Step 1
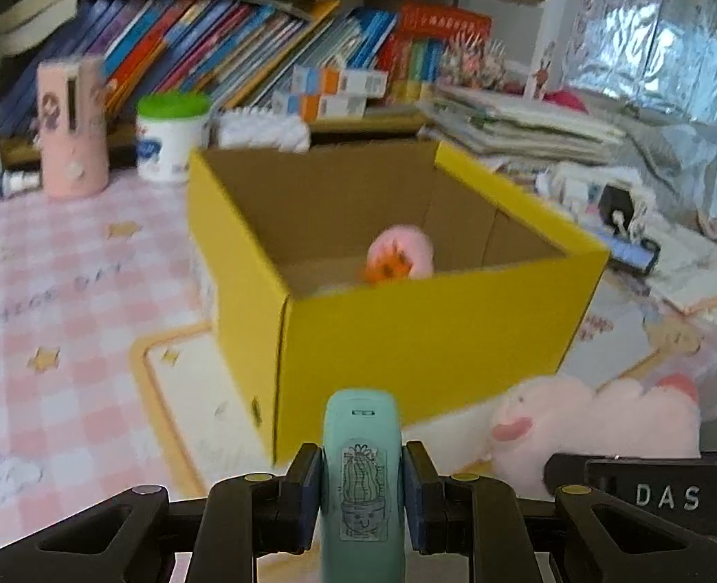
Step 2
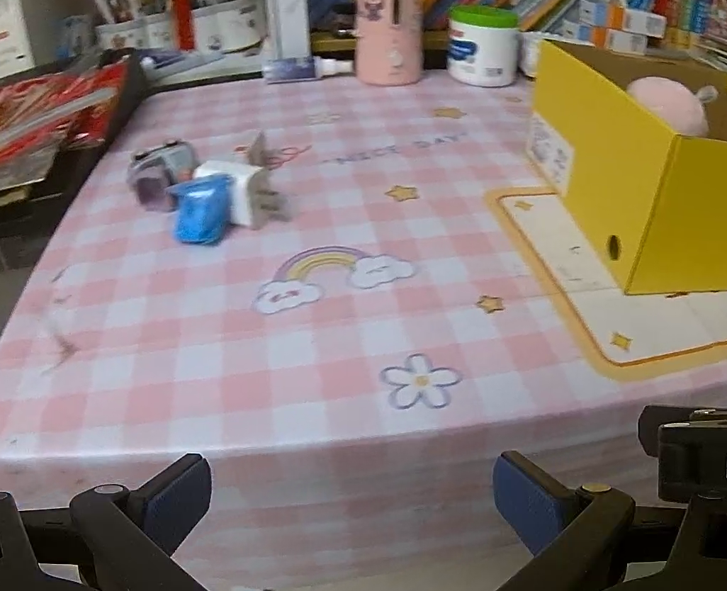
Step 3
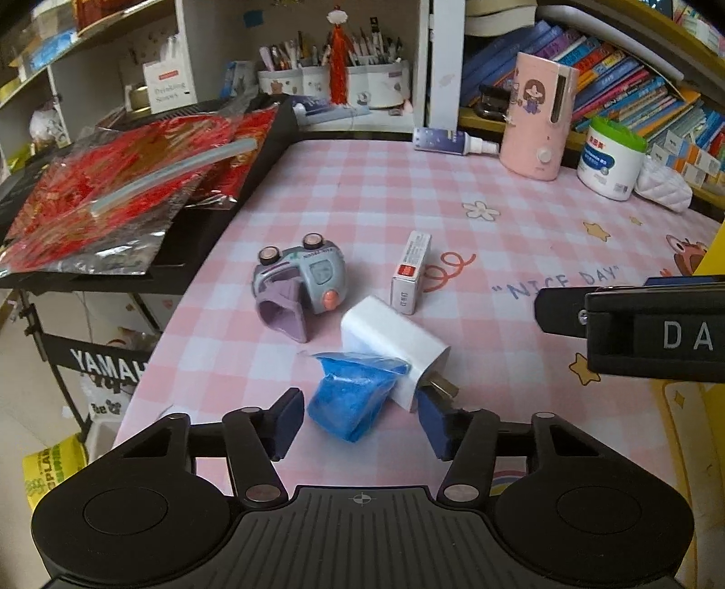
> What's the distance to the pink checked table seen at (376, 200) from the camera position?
12.9 in from the camera.
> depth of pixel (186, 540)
Close to 1.7 in.
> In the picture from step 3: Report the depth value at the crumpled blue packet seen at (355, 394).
I'd say 6.0 in.
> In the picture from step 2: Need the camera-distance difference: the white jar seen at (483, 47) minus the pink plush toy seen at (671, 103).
Around 9.5 in, I think.
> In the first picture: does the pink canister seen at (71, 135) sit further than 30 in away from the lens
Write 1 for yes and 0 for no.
0
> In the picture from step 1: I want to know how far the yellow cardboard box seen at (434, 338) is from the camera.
I'd estimate 11.2 in.
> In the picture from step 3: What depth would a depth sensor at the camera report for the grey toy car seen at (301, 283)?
Roughly 8.0 in from the viewpoint.
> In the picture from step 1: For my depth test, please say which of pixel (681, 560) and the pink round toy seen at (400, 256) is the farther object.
The pink round toy seen at (400, 256) is further away.
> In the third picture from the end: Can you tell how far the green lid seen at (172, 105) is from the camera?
Estimated at 22.0 in.
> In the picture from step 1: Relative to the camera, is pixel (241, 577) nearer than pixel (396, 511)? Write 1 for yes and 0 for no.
1
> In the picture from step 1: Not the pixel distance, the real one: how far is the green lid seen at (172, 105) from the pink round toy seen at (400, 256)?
Roughly 13.6 in.
